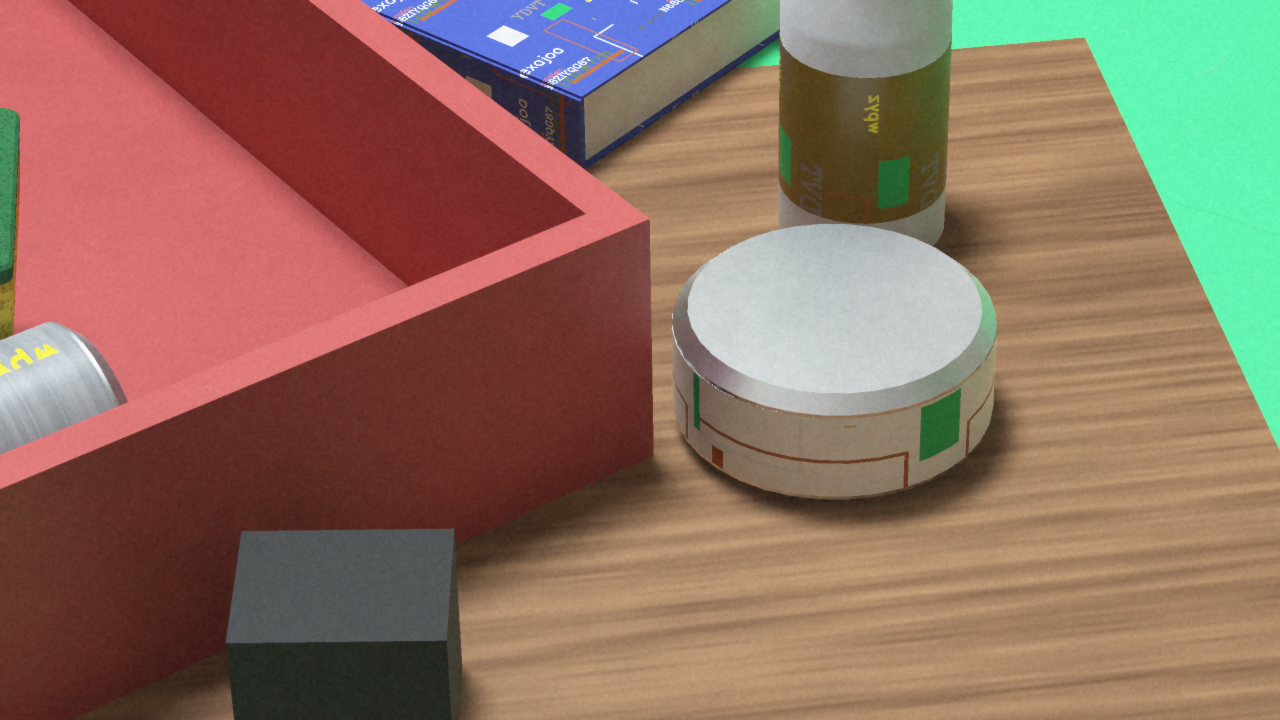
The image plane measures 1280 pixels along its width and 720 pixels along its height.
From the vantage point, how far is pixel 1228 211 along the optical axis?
1.050m

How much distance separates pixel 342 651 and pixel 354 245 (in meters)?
0.224

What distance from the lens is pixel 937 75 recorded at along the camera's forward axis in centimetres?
100.2

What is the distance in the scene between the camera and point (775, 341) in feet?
3.086

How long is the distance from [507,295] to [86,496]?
11.9 cm

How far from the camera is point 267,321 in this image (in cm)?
100.7

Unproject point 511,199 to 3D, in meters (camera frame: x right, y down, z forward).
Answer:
(-0.033, -0.042, 0.949)

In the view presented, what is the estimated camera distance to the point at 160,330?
3.294 feet

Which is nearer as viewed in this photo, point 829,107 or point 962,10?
point 829,107

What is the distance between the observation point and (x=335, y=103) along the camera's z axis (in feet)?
3.332

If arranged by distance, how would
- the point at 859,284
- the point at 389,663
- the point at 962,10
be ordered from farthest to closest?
1. the point at 962,10
2. the point at 859,284
3. the point at 389,663

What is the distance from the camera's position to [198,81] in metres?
1.089

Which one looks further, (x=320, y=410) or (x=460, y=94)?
(x=460, y=94)

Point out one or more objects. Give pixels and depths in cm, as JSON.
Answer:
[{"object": "block", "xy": [345, 626], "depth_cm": 83.9}]

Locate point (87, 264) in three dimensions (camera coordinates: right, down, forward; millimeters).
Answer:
(-156, -27, 1031)

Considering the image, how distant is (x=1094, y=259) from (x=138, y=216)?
0.274m

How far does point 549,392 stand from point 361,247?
13.1cm

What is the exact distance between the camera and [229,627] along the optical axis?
839mm
